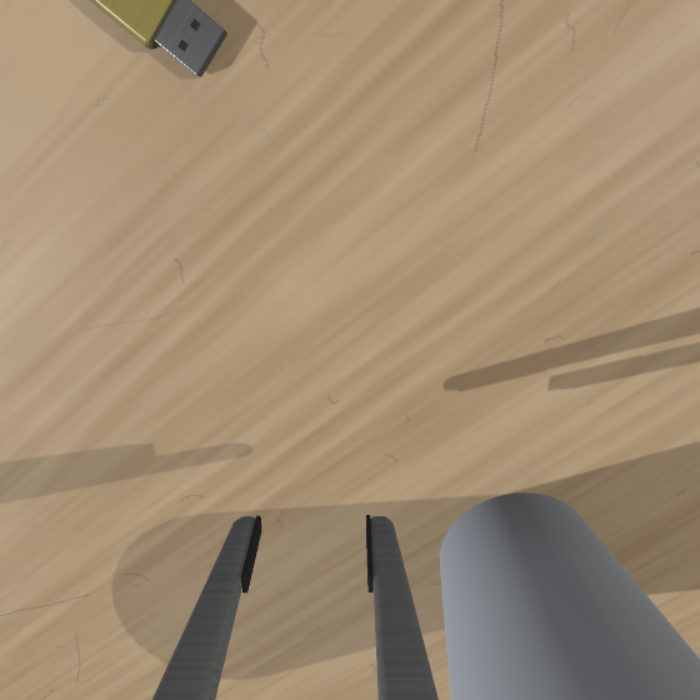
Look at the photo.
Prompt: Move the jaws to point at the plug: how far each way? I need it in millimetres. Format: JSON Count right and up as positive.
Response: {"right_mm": -33, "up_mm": 110}

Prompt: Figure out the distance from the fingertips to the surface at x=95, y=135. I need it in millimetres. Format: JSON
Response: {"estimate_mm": 113}

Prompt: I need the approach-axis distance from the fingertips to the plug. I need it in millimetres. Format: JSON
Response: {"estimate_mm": 39}

